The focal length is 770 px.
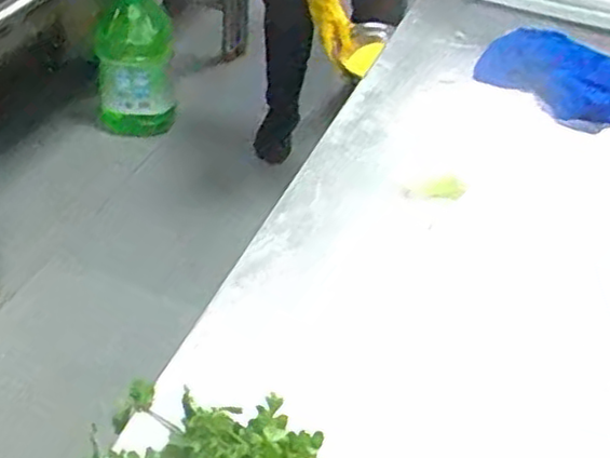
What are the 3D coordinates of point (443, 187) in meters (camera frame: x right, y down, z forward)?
(0.123, -0.037, 0.681)

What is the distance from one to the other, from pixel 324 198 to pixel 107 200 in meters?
1.650

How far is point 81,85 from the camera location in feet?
6.677

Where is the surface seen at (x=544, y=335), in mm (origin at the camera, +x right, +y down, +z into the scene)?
(197, 87, 627)

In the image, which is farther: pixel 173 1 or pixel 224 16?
pixel 173 1

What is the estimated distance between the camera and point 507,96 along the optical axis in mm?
800

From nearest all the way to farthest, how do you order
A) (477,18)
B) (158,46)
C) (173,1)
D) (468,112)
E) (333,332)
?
(333,332) < (468,112) < (477,18) < (158,46) < (173,1)

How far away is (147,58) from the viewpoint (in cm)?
185.5

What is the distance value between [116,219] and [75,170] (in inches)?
7.15

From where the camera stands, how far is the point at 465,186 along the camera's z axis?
2.250ft

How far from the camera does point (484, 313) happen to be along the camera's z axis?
637 millimetres

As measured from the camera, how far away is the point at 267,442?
0.436m

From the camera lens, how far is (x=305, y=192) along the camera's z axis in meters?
0.664

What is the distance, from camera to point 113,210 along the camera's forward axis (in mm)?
2212

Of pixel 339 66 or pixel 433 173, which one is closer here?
pixel 433 173

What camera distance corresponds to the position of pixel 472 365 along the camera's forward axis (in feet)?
2.061

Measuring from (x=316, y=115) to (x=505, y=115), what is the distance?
107.6 centimetres

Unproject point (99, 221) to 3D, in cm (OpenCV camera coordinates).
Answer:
(-59.8, -2.0, 223.6)

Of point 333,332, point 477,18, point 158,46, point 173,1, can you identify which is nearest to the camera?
point 333,332

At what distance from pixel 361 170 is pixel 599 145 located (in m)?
0.276

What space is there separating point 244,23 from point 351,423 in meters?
1.415

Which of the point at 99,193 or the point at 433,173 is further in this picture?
the point at 99,193

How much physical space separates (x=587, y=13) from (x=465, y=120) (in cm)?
25.6
